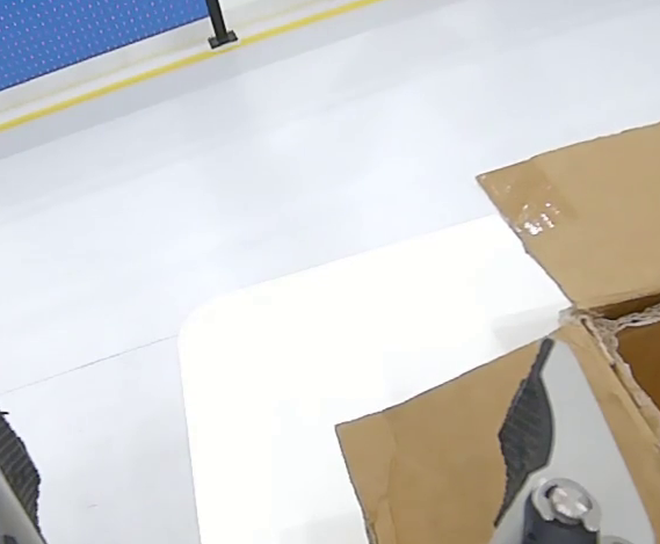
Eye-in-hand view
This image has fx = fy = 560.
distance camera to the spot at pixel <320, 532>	1.1 ft
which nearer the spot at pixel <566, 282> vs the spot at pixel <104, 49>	the spot at pixel <566, 282>
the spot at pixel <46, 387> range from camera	4.4 ft
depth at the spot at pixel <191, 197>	6.0 ft
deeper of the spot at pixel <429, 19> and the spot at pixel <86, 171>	the spot at pixel <429, 19>
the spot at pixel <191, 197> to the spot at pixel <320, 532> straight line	5.3 ft
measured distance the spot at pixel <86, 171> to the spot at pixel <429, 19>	5.2 ft
